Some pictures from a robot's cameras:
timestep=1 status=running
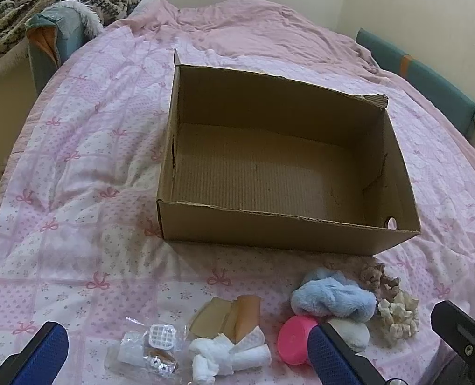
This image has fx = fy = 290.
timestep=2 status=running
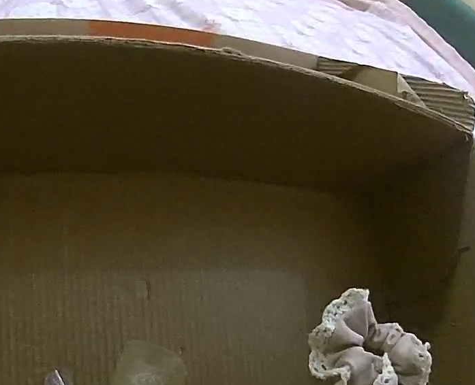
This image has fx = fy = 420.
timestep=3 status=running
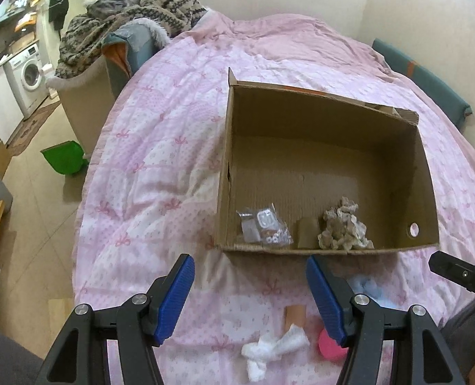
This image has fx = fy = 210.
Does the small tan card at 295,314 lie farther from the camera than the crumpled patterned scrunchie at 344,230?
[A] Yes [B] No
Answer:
B
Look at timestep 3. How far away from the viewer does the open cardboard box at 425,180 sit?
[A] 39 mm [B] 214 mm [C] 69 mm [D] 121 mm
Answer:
B
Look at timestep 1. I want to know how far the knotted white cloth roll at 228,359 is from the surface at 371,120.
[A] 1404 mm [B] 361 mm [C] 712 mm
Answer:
B
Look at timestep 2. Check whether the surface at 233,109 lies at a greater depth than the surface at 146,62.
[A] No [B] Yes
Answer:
B
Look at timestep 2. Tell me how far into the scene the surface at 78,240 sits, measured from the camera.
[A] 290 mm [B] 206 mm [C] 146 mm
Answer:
B
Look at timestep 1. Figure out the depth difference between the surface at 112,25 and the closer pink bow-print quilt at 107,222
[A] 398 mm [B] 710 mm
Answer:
A
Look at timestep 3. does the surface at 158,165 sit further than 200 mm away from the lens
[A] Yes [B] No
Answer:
A
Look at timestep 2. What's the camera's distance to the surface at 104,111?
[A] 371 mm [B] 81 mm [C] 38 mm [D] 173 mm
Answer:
D
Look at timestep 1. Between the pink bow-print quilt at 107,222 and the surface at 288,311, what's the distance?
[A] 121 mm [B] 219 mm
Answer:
B
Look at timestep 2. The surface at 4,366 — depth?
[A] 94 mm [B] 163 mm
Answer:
B
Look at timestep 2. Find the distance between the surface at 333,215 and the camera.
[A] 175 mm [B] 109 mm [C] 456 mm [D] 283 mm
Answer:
D
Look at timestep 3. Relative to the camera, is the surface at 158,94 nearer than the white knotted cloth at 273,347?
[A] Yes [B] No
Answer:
B
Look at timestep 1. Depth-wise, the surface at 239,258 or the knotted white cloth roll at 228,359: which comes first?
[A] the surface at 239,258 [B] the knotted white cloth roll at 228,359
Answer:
B
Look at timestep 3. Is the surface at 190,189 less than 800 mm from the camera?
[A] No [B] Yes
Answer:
B
